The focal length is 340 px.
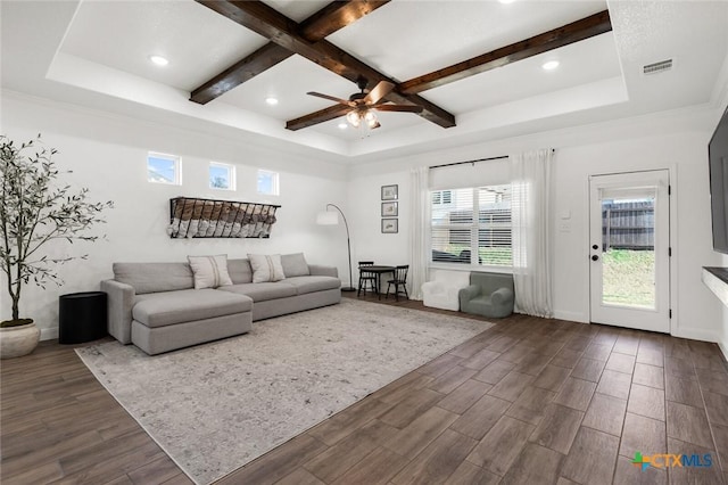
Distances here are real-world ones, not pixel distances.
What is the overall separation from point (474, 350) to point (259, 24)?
3644mm

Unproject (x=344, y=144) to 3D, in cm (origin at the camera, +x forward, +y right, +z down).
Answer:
(673, -40, -196)

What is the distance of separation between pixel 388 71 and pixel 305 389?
3431 mm

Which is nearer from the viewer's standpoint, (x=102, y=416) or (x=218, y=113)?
(x=102, y=416)

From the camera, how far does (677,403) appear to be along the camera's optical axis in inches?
97.4

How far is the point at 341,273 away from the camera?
7.64m

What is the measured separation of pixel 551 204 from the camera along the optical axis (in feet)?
16.3

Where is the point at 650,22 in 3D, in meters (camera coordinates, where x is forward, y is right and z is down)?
(2.37, 2.01, -1.55)

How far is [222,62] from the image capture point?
366 centimetres

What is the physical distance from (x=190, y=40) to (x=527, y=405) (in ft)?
14.1

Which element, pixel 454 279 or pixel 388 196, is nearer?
pixel 454 279

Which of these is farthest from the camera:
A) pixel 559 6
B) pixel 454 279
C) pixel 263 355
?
pixel 454 279

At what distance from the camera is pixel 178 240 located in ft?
16.4

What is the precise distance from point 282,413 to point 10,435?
161 cm

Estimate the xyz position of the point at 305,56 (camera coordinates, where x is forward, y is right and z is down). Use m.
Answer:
(3.19, -0.55, -1.76)

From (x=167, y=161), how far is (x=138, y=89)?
1.24 metres

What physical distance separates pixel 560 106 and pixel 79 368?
19.7 ft

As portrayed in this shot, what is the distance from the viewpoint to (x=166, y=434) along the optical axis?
2.07m

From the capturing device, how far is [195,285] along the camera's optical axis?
186 inches

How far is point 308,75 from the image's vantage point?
13.0 feet

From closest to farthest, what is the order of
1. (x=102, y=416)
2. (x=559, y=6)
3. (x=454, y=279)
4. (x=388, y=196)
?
(x=102, y=416)
(x=559, y=6)
(x=454, y=279)
(x=388, y=196)

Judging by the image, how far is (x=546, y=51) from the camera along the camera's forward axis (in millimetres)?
3316

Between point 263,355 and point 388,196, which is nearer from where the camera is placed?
point 263,355
